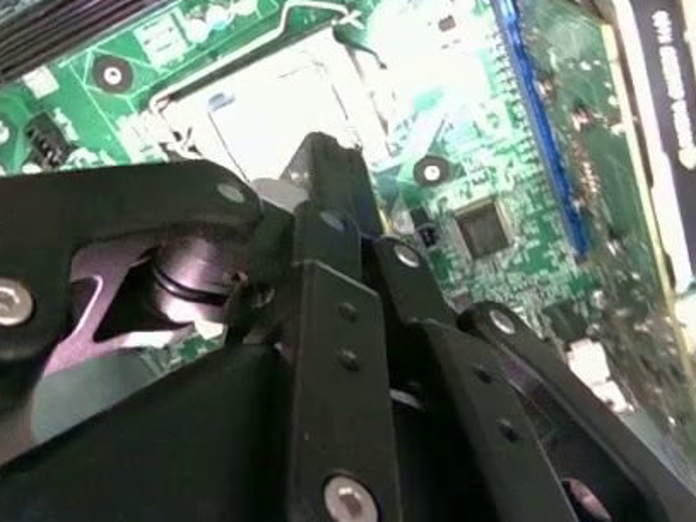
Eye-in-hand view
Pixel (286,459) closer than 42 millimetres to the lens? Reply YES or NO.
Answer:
NO.
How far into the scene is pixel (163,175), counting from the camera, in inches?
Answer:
4.1 inches.
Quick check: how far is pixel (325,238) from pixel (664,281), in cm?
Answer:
9.7 centimetres.
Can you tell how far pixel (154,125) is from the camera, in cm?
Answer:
20.6 centimetres.
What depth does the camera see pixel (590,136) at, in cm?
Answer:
17.2 centimetres.
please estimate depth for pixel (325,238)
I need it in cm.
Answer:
11.3 centimetres.
